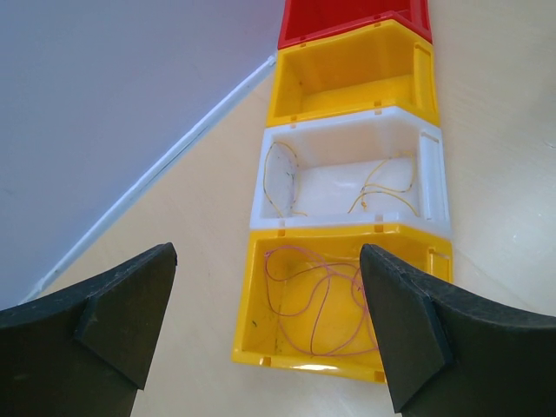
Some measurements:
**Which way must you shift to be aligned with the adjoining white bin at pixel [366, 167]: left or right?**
Right, as far as I can tell.

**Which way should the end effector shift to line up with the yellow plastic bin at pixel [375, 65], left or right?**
Right, as far as I can tell.

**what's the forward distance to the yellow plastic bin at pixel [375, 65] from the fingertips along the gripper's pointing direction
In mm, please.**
321 mm from the fingertips.

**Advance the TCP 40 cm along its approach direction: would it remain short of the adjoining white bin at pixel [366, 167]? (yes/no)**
No.

